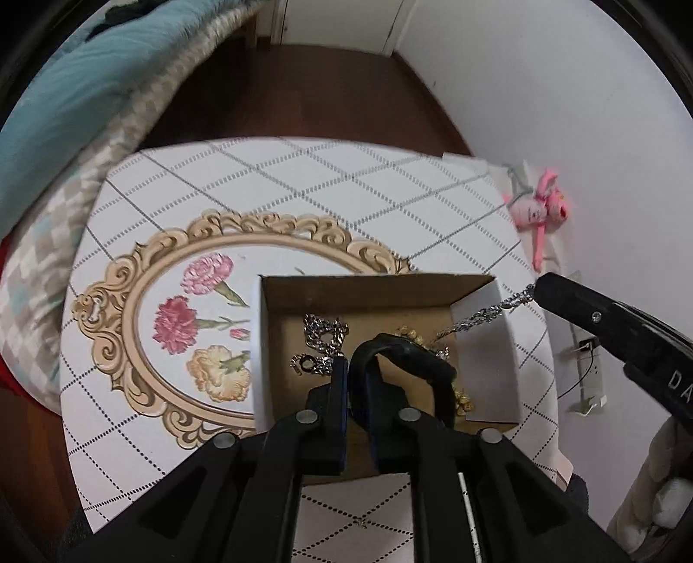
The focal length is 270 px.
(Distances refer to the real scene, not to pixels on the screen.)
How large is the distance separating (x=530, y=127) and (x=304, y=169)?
908 mm

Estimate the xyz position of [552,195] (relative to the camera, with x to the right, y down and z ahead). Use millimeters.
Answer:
(606, -293, 577)

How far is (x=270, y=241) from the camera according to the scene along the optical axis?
0.232 m

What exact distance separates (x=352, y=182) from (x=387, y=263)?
104 mm

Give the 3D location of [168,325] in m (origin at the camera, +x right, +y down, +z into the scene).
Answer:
(-0.151, 0.026, 0.185)

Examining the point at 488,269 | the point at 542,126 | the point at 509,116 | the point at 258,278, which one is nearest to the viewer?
the point at 258,278

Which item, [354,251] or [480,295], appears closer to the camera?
[480,295]

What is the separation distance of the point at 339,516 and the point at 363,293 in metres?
0.187

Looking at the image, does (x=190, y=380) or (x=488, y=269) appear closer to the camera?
(x=190, y=380)

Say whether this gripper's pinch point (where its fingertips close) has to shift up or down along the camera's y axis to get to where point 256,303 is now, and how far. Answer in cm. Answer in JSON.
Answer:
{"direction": "up", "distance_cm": 2.9}

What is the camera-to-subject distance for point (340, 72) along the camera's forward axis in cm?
117.5

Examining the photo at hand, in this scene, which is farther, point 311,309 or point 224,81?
point 224,81

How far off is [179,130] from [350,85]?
92.3 centimetres

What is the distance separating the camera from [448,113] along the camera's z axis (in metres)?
1.085

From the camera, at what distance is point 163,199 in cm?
21.9

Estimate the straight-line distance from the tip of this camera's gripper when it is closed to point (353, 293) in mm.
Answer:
65

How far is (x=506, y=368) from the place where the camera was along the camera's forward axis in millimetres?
173

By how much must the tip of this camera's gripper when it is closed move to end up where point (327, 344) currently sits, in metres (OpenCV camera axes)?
(-0.016, 0.005, 0.079)

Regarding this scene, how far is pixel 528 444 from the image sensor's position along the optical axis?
220 mm

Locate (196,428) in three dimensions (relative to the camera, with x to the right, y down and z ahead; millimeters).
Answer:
(-119, 105, 164)

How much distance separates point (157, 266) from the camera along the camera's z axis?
0.197 metres

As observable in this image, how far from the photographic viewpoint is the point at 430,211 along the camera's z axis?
0.289 m

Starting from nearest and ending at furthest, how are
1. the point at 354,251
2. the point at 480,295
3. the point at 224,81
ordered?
the point at 480,295 < the point at 354,251 < the point at 224,81

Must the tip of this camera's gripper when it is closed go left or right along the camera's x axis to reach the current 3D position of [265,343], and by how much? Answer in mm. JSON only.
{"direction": "left", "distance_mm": 52}

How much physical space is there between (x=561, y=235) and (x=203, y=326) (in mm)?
923

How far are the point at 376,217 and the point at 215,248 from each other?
0.163 metres

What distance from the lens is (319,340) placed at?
209 millimetres
